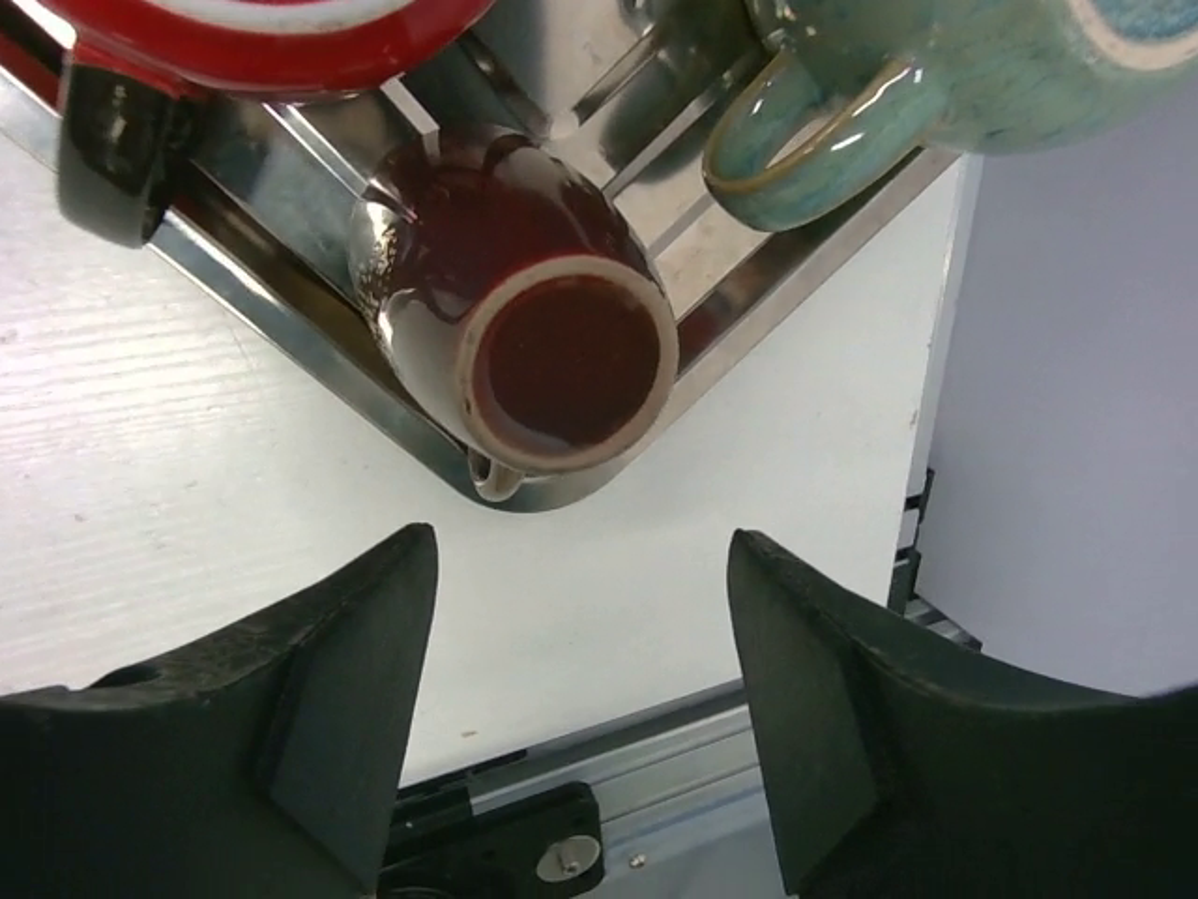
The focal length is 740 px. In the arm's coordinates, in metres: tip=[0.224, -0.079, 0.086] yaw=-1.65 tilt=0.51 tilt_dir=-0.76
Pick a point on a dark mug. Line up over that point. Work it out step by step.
Dark mug: pixel (513, 304)
Where the gripper would land: (487, 382)
Error right in the image ~ -0.012 m, ignoring height (the point only appears right of the landing spot because of the viewpoint)
Error up in the image ~ 0.050 m
Image right, in the arm's axes = (cos(yaw), sin(yaw)) = (cos(-1.65), sin(-1.65)) = (-0.079, -0.997)
Image up, in the arm's axes = (-sin(yaw), cos(yaw)) = (0.997, -0.079)
Move = error right * image right + error up * image up = -0.012 * (-0.079, -0.997) + 0.050 * (0.997, -0.079) = (0.051, 0.008) m
Target = tip + move = (0.224, -0.079) + (0.051, 0.008) = (0.275, -0.071) m
Distance to move = sqrt(0.051**2 + 0.008**2) = 0.052 m
Lined up before moving (within 0.02 m)? 0.052 >= 0.02, so no
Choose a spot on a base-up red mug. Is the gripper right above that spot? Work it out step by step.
Base-up red mug: pixel (146, 60)
Where the gripper would land: (487, 382)
Error right in the image ~ -0.059 m
Error up in the image ~ 0.086 m
Image right, in the arm's axes = (cos(yaw), sin(yaw)) = (cos(-1.65), sin(-1.65)) = (-0.079, -0.997)
Image up, in the arm's axes = (-sin(yaw), cos(yaw)) = (0.997, -0.079)
Move = error right * image right + error up * image up = -0.059 * (-0.079, -0.997) + 0.086 * (0.997, -0.079) = (0.090, 0.052) m
Target = tip + move = (0.224, -0.079) + (0.090, 0.052) = (0.314, -0.027) m
Distance to move = sqrt(0.090**2 + 0.052**2) = 0.104 m
Lined up (within 0.02 m)? 0.104 >= 0.02, so no
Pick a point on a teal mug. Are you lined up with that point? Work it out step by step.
Teal mug: pixel (871, 79)
Where the gripper would land: (487, 382)
Error right in the image ~ 0.073 m
Error up in the image ~ 0.083 m
Image right, in the arm's axes = (cos(yaw), sin(yaw)) = (cos(-1.65), sin(-1.65)) = (-0.079, -0.997)
Image up, in the arm's axes = (-sin(yaw), cos(yaw)) = (0.997, -0.079)
Move = error right * image right + error up * image up = 0.073 * (-0.079, -0.997) + 0.083 * (0.997, -0.079) = (0.077, -0.079) m
Target = tip + move = (0.224, -0.079) + (0.077, -0.079) = (0.301, -0.158) m
Distance to move = sqrt(0.077**2 + (-0.079)**2) = 0.110 m
Lined up (within 0.02 m)? 0.110 >= 0.02, so no
